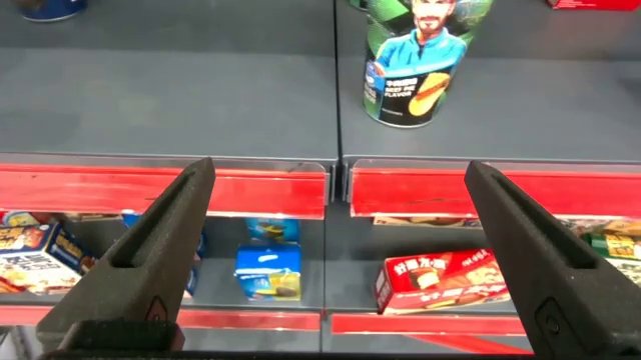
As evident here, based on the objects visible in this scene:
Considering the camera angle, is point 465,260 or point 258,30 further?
point 465,260

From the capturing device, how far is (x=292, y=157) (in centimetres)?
25.2

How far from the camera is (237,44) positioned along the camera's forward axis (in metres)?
0.34

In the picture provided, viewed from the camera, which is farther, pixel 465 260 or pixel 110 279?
pixel 465 260

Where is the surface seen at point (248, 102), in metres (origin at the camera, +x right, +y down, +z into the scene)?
(-0.059, -0.066, 0.287)

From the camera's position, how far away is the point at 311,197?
254mm

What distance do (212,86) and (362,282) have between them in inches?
16.71

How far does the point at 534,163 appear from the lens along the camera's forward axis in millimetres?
251

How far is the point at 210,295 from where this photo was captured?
0.56 meters

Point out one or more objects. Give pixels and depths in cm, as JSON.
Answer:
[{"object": "green canister", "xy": [421, 60], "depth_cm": 22.3}]

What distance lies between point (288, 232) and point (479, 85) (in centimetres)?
38.4

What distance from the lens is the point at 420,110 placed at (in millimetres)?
255

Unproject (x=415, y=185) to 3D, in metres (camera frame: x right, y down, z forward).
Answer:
(0.075, 0.006, 0.251)

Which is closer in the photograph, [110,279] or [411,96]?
[110,279]

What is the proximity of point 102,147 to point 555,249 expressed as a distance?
0.29 metres

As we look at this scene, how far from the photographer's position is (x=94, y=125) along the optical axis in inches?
10.63

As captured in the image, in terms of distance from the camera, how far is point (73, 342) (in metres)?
0.06
